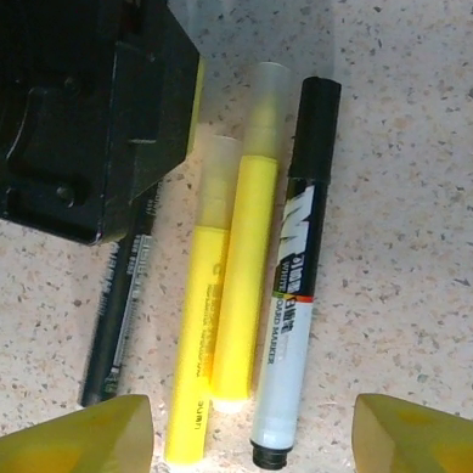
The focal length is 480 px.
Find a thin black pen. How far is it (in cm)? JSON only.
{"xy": [119, 322], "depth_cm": 19.5}
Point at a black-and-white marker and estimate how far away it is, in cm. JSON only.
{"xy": [290, 310], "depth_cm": 17.2}
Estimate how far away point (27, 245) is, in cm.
22.0
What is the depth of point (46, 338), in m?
0.216
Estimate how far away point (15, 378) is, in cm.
22.0
